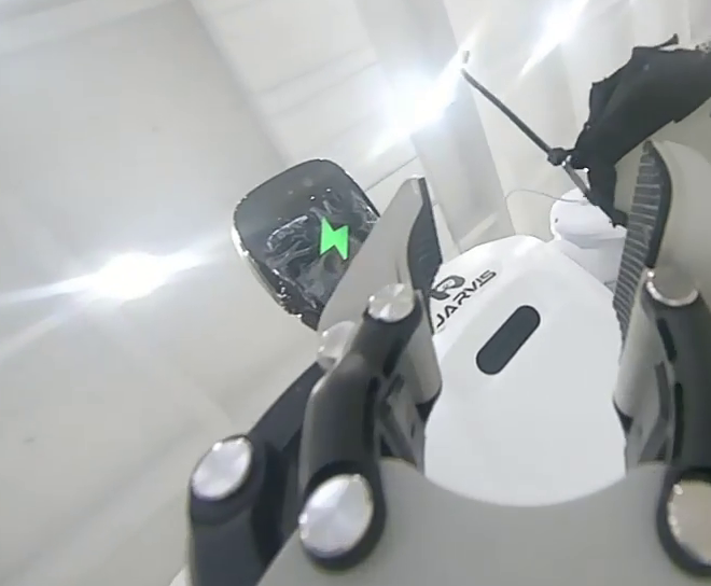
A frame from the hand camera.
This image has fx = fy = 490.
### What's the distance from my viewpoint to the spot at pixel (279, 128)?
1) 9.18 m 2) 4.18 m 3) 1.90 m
2

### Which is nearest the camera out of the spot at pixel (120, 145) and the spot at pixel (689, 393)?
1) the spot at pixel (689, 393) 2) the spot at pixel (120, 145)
1

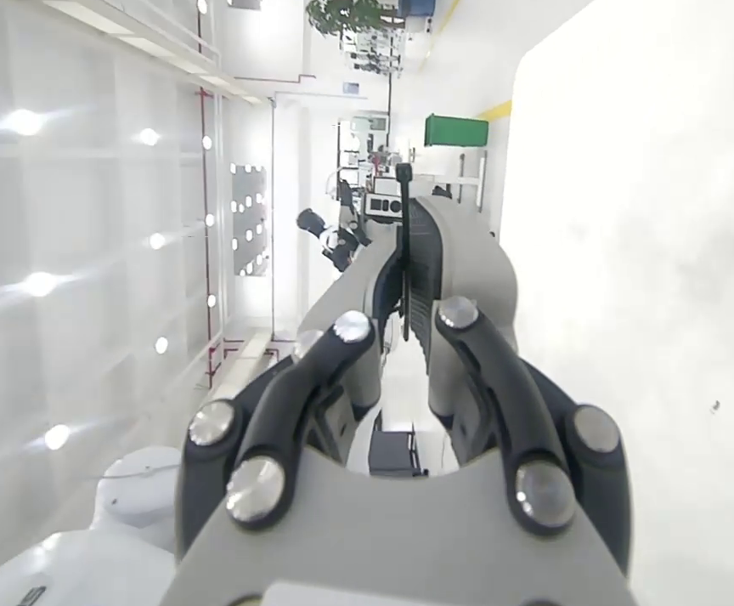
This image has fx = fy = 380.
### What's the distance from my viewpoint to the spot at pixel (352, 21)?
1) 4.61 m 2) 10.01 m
1

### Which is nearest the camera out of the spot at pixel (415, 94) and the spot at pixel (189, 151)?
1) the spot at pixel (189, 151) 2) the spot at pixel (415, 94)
2

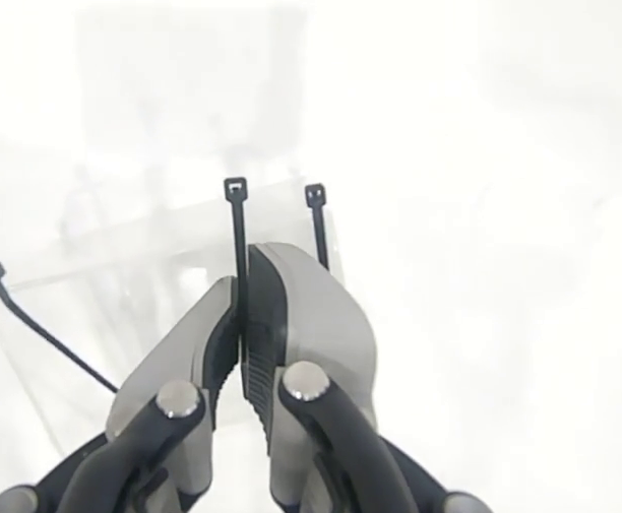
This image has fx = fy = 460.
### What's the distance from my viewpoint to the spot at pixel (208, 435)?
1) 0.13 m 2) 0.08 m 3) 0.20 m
2

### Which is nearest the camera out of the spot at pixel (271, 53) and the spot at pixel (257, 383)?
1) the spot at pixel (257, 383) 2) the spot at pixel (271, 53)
1

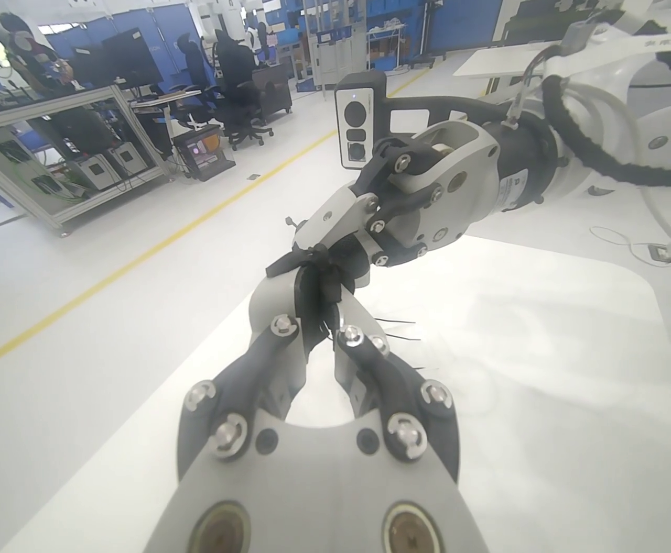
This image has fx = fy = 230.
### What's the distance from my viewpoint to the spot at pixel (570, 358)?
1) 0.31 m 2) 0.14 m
1

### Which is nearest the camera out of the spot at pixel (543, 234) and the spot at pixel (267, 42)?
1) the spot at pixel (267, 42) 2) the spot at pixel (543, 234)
2

